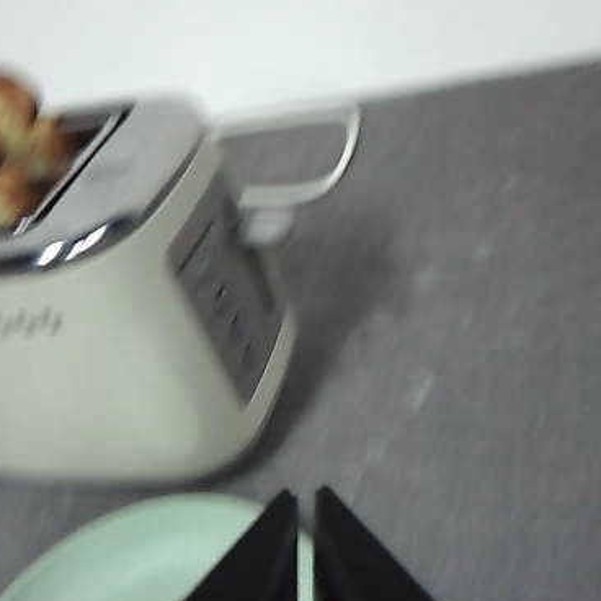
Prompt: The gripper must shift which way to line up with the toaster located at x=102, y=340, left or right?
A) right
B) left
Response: B

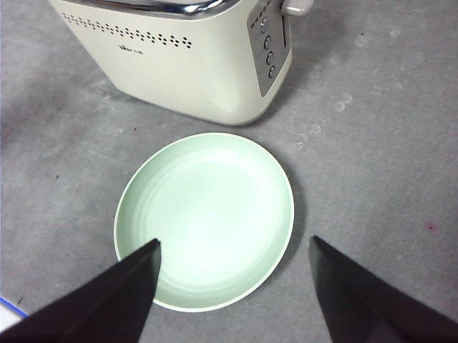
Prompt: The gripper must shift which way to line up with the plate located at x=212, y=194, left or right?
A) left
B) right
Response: A

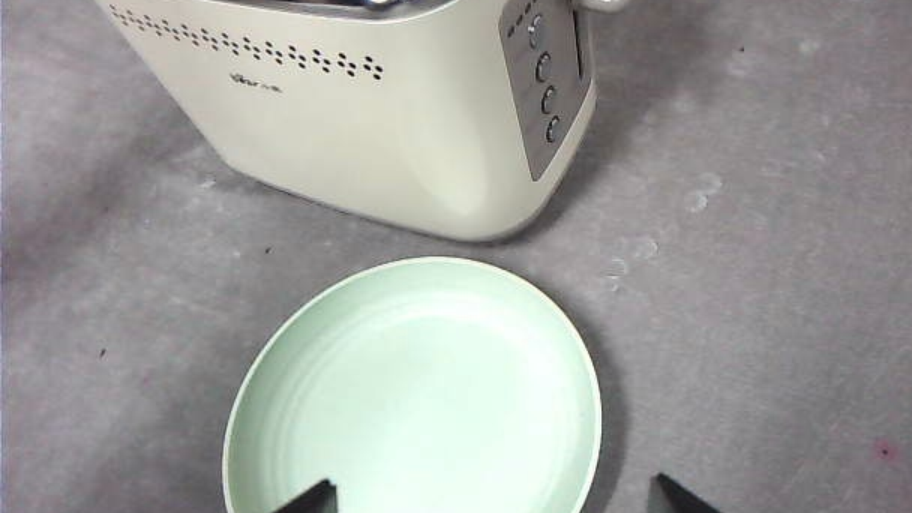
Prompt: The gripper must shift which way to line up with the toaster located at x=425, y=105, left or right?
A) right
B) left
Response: B

